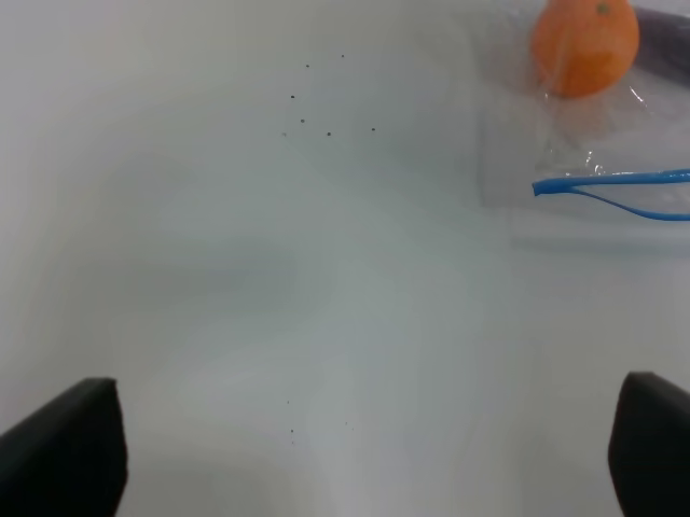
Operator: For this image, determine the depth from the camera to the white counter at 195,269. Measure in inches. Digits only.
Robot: 14.7
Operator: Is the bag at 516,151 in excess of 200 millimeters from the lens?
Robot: Yes.
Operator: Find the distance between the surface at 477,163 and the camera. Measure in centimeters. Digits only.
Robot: 41.9
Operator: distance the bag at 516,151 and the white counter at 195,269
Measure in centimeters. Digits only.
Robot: 21.6
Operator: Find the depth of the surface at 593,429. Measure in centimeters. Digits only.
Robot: 31.3
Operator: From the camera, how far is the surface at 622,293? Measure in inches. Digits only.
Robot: 14.2
